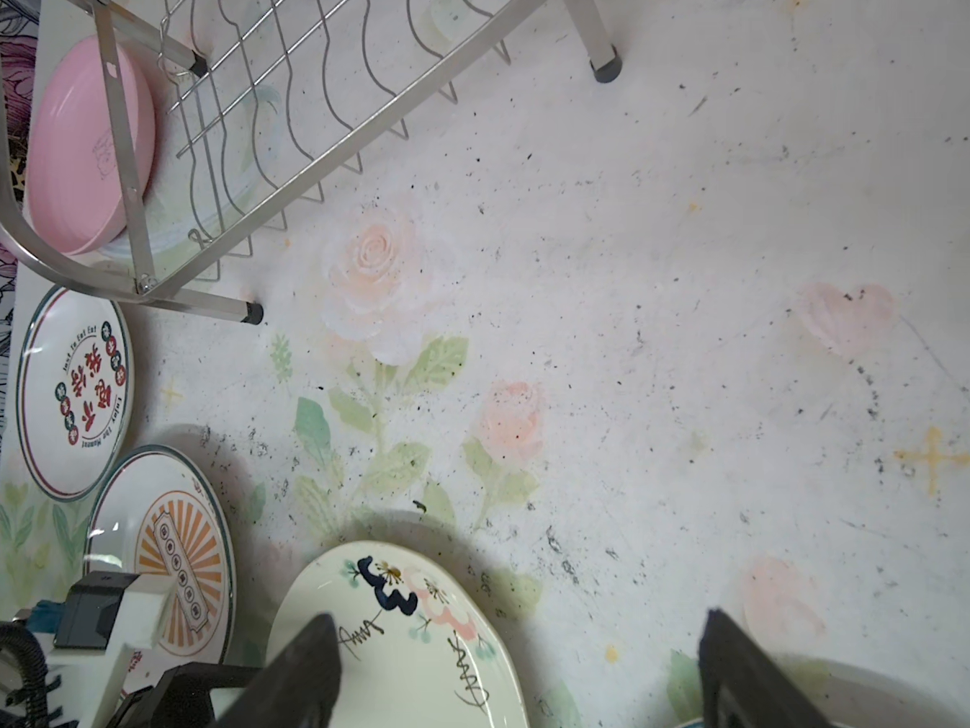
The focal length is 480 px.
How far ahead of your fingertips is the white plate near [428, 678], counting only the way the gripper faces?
12.7cm.
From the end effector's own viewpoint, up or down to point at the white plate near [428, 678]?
Down.
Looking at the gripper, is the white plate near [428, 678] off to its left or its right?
Left.
